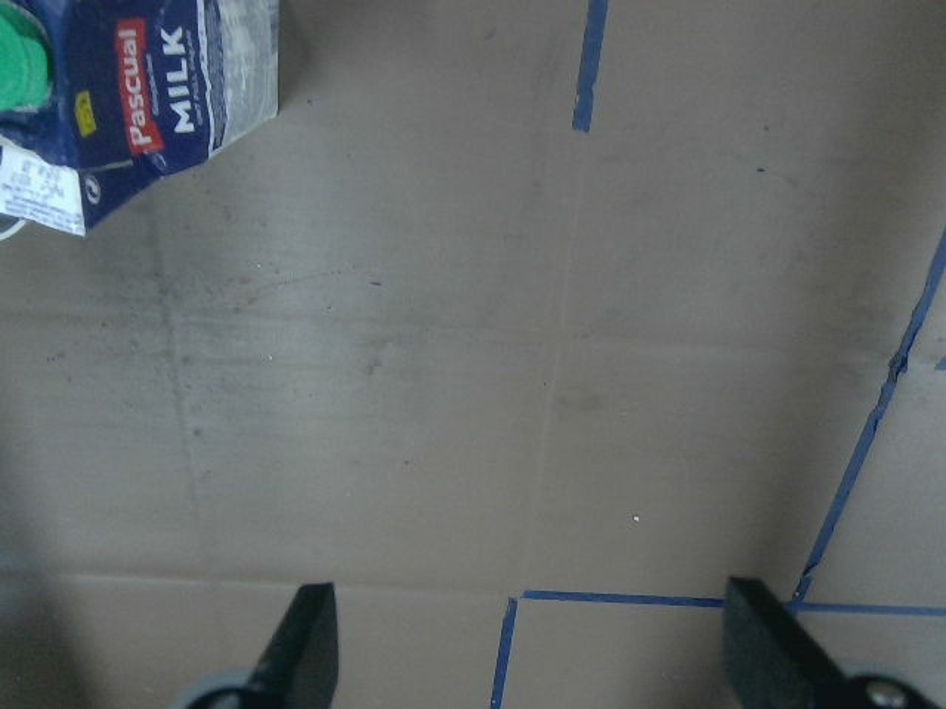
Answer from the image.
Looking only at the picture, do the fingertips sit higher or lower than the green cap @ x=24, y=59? lower
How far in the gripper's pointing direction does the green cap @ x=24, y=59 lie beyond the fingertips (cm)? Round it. 5 cm
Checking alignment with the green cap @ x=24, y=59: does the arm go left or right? left
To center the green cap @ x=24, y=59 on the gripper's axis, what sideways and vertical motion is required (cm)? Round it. left by 14 cm, up by 14 cm
